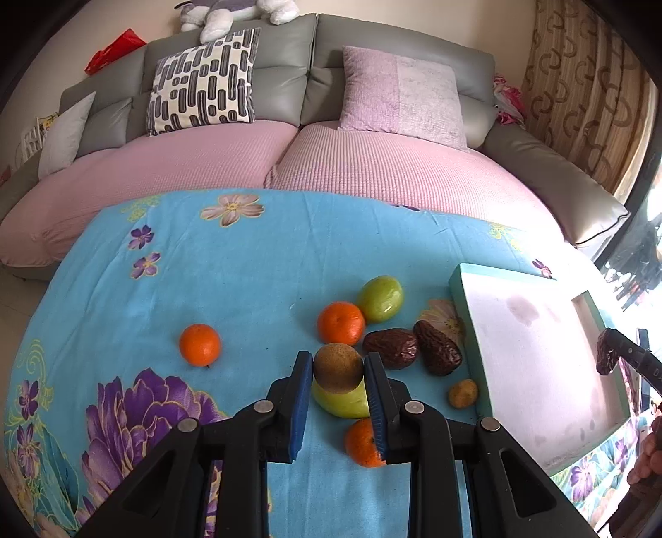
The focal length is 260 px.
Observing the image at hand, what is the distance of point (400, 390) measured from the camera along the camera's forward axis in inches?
3.57

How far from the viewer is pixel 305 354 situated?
11.5 cm

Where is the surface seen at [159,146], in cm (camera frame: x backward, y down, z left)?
(-48.2, -39.7, 48.1)

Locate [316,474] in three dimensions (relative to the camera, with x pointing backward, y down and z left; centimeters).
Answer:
(-14.3, 12.6, 1.3)

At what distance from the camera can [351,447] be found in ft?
0.475

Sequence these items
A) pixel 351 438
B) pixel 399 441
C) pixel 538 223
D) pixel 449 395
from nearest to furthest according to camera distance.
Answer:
1. pixel 399 441
2. pixel 351 438
3. pixel 449 395
4. pixel 538 223

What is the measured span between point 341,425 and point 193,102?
87.2 cm

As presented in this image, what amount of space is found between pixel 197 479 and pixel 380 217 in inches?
13.35

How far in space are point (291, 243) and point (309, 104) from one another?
0.747 m

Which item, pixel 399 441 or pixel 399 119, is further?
pixel 399 119

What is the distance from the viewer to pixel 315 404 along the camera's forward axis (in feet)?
0.581

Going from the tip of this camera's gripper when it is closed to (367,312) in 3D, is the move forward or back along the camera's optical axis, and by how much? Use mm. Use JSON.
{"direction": "forward", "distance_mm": 85}

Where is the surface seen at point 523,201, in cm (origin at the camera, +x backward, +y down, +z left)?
(-47.0, -22.2, -46.2)

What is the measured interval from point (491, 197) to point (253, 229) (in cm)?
48.2

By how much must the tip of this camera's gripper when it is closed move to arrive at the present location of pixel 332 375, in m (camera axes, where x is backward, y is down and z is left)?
(0.015, 0.005, 0.001)

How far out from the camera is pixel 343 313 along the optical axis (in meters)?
0.202

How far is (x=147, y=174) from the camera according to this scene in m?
0.394

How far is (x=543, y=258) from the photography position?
34.3 centimetres

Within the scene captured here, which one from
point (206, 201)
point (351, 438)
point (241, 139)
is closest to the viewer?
point (351, 438)

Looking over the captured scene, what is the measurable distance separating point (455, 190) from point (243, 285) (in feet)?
1.413

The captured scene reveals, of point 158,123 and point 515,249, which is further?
point 158,123

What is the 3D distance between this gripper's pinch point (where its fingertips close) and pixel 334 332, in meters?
0.067

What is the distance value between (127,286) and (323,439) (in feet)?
0.842

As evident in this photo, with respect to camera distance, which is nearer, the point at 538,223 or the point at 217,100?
the point at 538,223

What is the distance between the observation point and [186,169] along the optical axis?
0.404m

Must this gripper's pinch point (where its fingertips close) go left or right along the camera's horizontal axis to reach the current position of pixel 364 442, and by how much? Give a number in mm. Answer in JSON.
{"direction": "right", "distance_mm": 19}

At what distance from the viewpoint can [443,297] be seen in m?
0.263
